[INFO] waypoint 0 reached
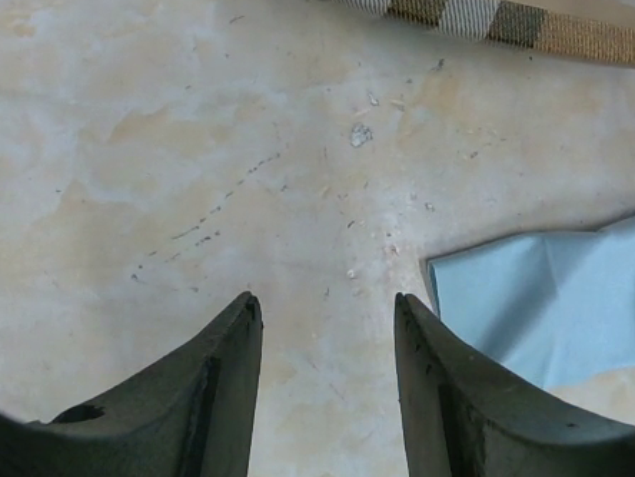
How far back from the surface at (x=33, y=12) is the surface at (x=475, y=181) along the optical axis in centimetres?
3.7 cm
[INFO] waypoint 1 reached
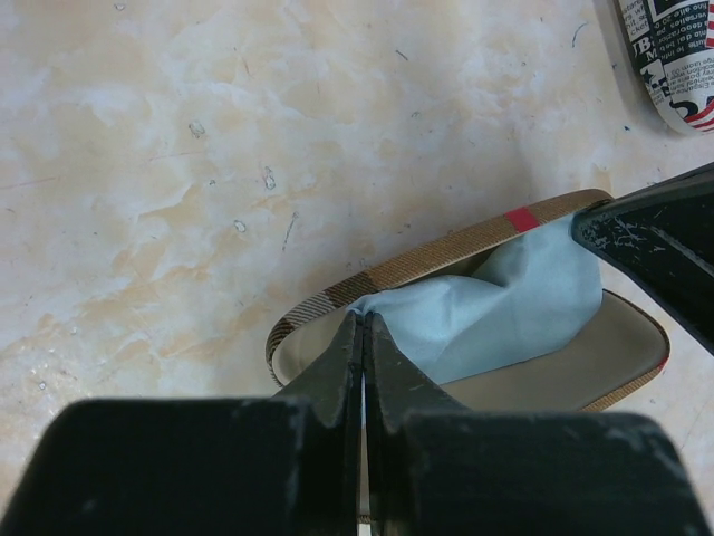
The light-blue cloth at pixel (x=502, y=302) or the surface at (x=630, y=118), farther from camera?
The surface at (x=630, y=118)
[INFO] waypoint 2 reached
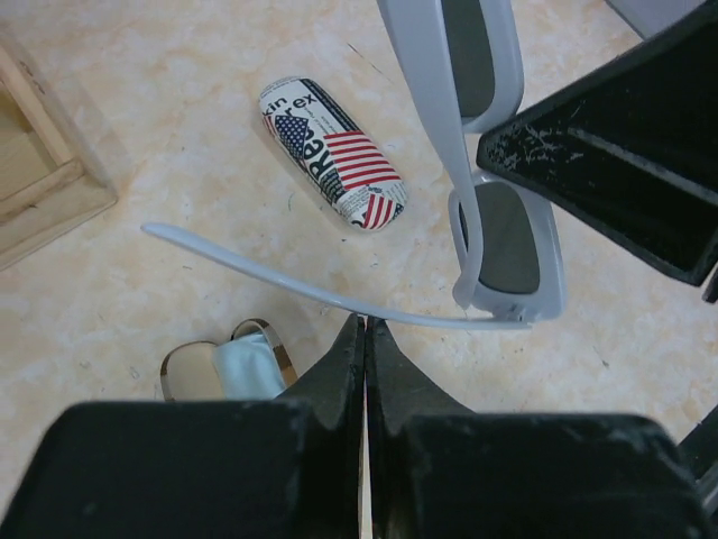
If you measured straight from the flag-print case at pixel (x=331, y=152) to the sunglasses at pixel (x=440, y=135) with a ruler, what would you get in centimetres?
22.2 cm
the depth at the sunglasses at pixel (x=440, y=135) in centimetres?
14.8 cm
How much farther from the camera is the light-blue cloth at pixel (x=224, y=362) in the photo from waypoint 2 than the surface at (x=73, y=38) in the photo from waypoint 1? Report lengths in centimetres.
13.2 cm
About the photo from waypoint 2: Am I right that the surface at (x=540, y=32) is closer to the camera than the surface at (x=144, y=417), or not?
No
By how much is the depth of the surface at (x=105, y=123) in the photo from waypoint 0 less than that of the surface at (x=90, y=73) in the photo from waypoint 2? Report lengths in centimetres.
20.8 cm
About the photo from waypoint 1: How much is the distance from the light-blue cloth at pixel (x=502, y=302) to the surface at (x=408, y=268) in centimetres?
4.8 cm
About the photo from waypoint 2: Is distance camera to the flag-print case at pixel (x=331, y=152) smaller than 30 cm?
No
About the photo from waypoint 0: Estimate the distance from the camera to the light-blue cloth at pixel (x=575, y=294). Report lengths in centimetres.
22.4 cm
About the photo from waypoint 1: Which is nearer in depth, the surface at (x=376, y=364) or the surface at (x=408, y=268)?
The surface at (x=376, y=364)
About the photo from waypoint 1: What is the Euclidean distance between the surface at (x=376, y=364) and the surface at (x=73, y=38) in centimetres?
19.5 cm
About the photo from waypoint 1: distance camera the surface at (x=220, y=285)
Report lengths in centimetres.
19.2 cm
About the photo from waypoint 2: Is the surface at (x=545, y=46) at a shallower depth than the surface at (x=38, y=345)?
No
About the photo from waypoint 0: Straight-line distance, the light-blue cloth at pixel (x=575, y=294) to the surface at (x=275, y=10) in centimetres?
16.1 cm
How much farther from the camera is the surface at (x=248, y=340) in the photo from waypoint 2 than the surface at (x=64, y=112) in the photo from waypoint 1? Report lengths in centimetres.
12.0 cm
